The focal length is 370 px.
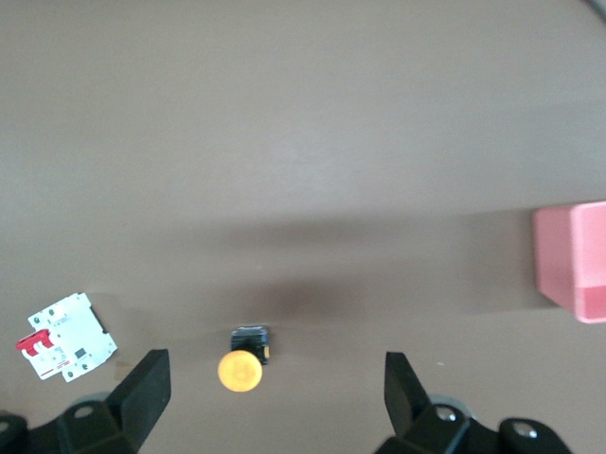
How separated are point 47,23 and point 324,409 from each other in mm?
513

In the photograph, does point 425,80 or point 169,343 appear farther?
point 169,343

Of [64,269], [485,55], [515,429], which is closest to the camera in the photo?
[515,429]

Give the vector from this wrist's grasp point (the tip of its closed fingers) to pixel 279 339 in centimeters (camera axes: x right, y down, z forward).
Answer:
(-1.8, 6.3, 24.3)

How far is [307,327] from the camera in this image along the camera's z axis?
40.5cm

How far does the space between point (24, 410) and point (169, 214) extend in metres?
0.285

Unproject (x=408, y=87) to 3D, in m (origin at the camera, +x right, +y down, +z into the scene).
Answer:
(0.108, -0.148, 0.382)

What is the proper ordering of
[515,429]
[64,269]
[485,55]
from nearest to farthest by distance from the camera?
1. [515,429]
2. [485,55]
3. [64,269]

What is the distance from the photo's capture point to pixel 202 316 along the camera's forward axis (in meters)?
0.406

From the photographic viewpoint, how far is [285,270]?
40.0 cm

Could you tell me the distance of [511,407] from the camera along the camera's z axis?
409 mm

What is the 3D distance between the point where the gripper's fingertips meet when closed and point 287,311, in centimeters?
24.2

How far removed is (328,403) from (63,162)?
0.395 meters

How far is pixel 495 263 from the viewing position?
0.396m

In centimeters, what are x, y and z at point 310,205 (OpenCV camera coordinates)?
(0.5, -2.4, 39.4)

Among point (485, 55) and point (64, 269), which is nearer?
point (485, 55)

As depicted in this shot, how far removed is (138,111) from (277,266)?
0.732ft

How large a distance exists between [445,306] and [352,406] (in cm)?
15.3

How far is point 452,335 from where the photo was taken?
40.3 centimetres

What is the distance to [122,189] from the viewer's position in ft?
1.297

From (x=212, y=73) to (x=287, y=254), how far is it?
208 mm

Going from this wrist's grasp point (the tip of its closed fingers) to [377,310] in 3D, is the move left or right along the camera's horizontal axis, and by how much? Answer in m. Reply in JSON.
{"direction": "right", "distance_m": 0.090}

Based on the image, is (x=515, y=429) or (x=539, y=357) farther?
(x=539, y=357)

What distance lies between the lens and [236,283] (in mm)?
402

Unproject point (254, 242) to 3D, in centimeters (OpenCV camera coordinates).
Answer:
(-5.5, 1.5, 39.8)

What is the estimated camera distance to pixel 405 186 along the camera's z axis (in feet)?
1.283

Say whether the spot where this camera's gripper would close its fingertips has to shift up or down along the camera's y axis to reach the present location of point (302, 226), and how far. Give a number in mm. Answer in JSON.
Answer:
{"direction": "up", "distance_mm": 62}
